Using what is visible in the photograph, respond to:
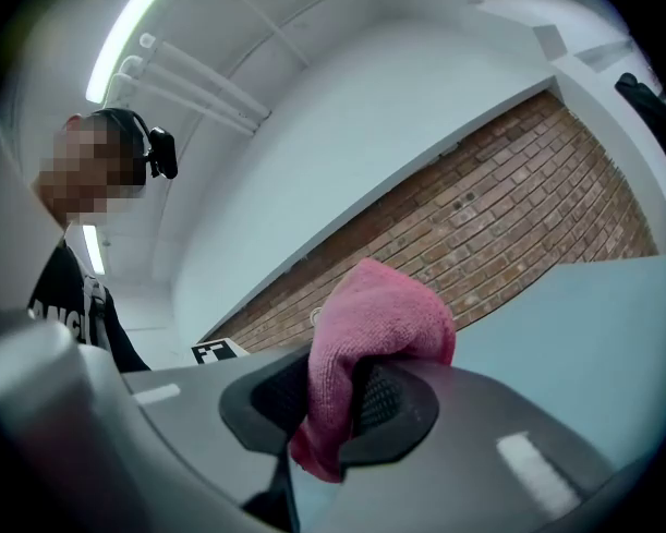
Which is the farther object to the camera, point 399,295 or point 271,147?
point 271,147

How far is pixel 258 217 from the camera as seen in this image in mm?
996

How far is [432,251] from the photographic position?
24.18 inches

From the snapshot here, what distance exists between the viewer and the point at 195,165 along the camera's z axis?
133.2 cm

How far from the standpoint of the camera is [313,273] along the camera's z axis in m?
0.915

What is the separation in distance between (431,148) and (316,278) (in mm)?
820

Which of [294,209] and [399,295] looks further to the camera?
[294,209]

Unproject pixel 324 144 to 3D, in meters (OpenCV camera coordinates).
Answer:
(-0.048, -0.663, 0.764)

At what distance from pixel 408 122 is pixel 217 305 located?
1.849 m

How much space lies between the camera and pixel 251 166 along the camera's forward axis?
1.132 meters

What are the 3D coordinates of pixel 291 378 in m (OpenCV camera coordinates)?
(-0.021, 0.059, 0.075)

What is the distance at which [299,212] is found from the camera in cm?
81.5

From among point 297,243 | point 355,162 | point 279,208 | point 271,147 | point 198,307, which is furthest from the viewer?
point 198,307

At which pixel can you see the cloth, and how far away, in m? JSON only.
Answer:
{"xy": [379, 313], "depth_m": 0.085}

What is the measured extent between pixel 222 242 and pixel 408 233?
140.8cm

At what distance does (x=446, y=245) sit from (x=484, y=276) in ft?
0.643

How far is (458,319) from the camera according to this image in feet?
1.786

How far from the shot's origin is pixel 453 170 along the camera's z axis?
561 millimetres
